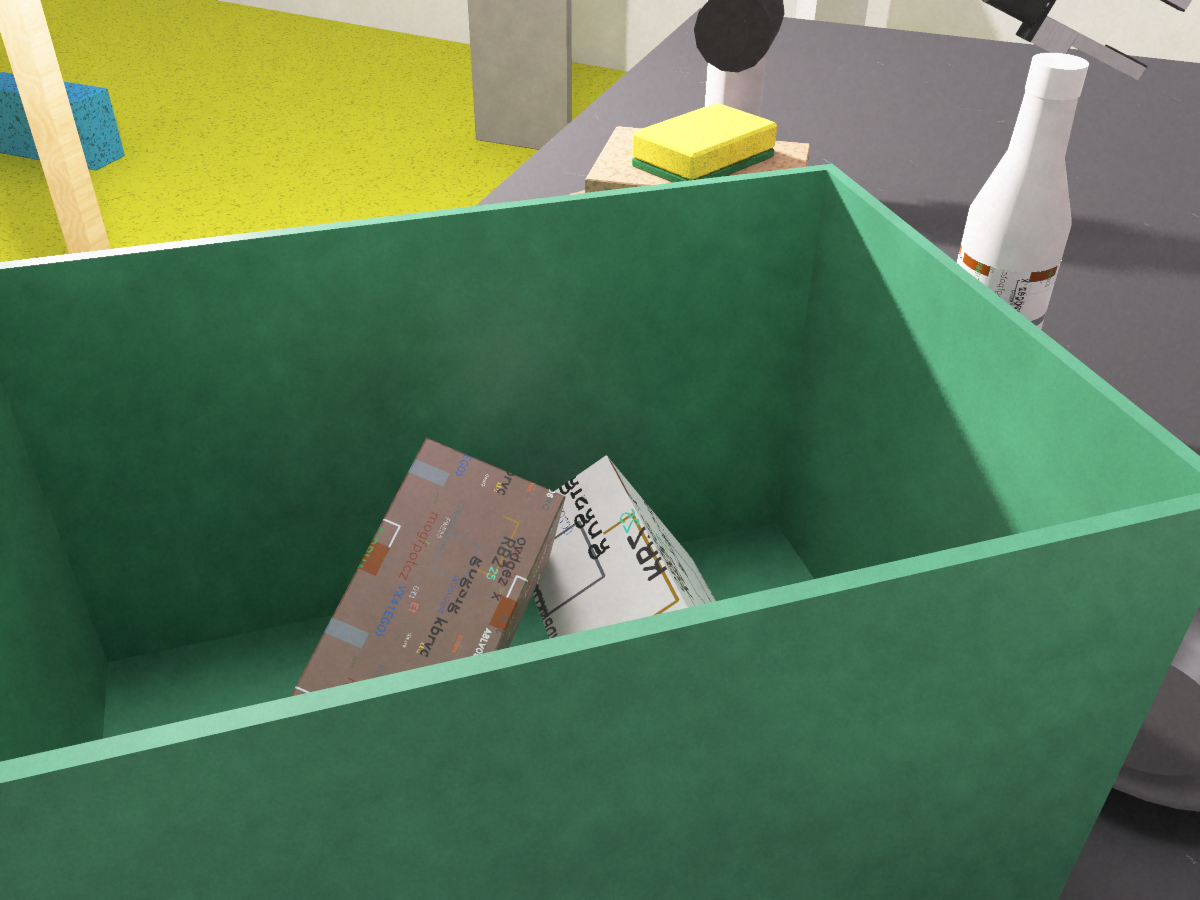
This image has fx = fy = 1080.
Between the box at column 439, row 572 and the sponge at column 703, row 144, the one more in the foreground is the box.
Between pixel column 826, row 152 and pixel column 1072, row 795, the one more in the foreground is pixel column 1072, row 795.
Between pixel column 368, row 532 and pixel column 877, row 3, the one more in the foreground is pixel column 368, row 532.
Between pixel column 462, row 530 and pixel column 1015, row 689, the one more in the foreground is pixel column 1015, row 689.
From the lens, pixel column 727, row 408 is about 57.2 centimeters away.
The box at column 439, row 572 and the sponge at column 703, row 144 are 40.1 centimeters apart.
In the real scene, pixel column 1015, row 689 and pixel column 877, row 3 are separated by 364.4 centimeters, point to point.
